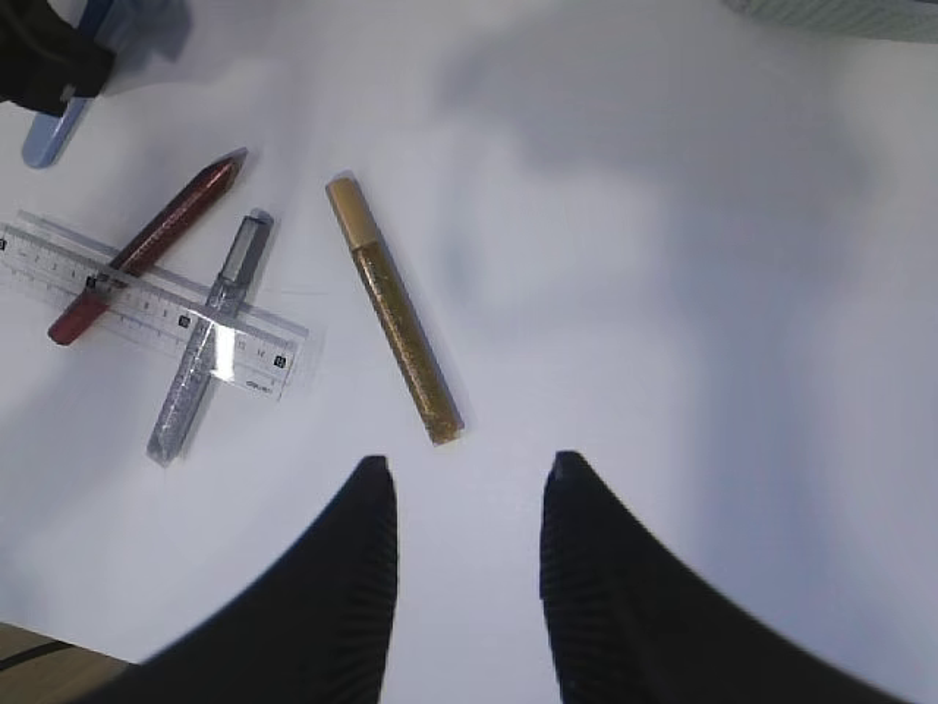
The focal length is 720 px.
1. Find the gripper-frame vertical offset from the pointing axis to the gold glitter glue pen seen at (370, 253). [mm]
Down by 31 mm.
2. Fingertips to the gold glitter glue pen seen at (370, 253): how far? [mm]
Approximately 215 mm.
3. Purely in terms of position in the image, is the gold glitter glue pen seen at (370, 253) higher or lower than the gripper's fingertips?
Higher.
